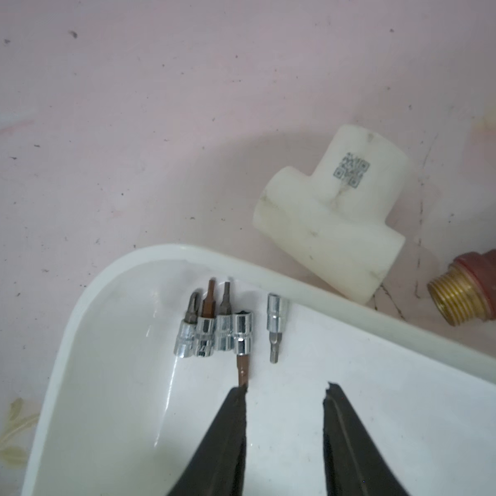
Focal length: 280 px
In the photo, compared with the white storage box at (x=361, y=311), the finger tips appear lower.
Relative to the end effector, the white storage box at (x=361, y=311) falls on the right.
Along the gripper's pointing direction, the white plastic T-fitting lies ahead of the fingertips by 4 centimetres.
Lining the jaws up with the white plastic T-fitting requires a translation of 2 centimetres right and 4 centimetres up.
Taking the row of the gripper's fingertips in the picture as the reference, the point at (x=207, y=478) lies below it.
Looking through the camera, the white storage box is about 8 centimetres away.
